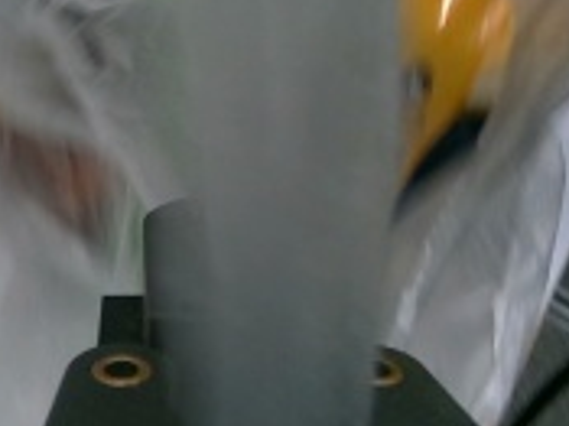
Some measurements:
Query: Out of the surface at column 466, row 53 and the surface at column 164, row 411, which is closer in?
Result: the surface at column 164, row 411
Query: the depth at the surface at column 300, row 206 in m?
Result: 0.080 m
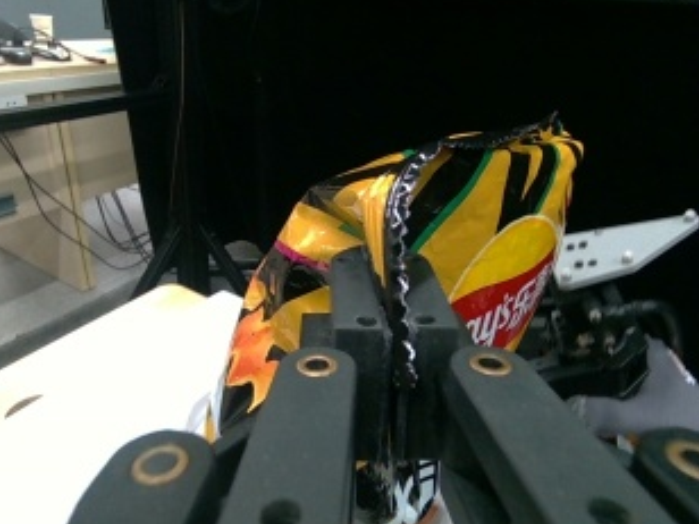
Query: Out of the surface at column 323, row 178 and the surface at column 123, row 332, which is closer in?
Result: the surface at column 123, row 332
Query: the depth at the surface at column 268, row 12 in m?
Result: 1.305 m
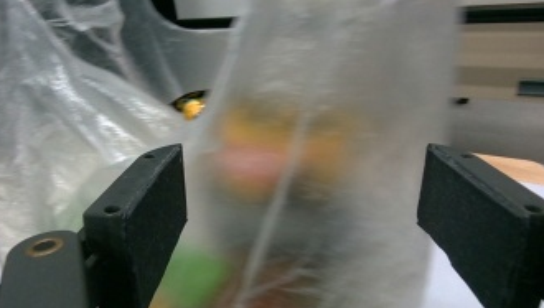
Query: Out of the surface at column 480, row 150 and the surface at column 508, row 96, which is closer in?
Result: the surface at column 508, row 96
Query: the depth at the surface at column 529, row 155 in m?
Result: 1.529 m
